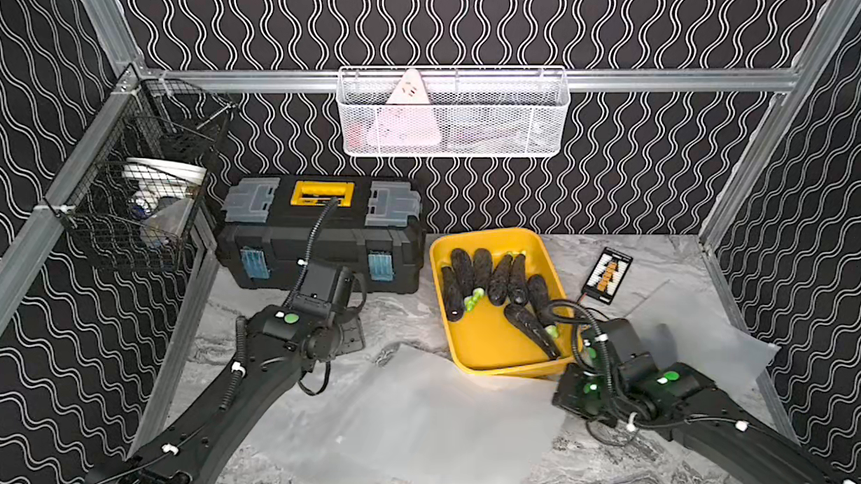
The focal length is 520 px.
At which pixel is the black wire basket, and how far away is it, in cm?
(134, 208), 86.1 cm
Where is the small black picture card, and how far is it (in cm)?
(607, 277), 113.2 cm
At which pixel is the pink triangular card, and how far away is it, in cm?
(408, 119), 88.0 cm
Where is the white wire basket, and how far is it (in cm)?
(406, 110), 93.7 cm
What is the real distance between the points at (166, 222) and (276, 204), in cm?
25.1
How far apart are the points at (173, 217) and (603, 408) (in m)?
0.706
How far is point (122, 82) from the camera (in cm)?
91.2
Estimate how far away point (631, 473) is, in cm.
88.8
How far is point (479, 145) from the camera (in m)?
0.918
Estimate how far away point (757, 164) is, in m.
1.075
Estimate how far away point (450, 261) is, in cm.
115.2
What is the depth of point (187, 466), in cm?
44.0
